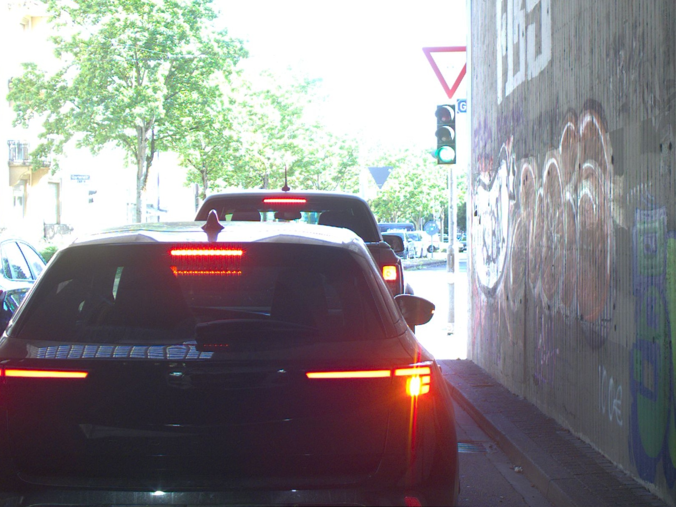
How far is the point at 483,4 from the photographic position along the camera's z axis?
15487 millimetres

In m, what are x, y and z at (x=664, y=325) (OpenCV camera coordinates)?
(1.73, 0.38, 7.66)

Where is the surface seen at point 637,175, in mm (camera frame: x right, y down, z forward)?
(1723, -446, 8325)

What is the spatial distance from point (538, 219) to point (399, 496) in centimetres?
742

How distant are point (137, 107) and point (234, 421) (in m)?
50.6

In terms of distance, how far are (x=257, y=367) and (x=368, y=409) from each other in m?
0.39

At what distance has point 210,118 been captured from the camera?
60.5 m

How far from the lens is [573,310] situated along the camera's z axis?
10.3m

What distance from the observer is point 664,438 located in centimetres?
766

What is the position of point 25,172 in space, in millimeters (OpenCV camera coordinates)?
(-13381, -3455, 61886)

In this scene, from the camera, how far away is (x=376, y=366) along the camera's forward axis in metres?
4.66

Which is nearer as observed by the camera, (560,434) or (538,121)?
(560,434)

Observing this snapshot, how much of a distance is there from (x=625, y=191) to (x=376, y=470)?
4413 millimetres

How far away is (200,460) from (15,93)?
5844 cm

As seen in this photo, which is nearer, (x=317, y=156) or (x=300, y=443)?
(x=300, y=443)

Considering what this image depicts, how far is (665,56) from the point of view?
7600mm

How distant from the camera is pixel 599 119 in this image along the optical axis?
939 centimetres

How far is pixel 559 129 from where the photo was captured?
430 inches

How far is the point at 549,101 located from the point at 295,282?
671 centimetres

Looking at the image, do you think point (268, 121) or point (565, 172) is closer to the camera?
point (565, 172)

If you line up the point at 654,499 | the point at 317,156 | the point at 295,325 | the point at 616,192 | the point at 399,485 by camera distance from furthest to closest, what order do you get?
the point at 317,156
the point at 616,192
the point at 654,499
the point at 295,325
the point at 399,485

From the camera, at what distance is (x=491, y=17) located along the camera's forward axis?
14946 mm

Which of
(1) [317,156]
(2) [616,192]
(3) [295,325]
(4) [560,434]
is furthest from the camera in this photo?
(1) [317,156]
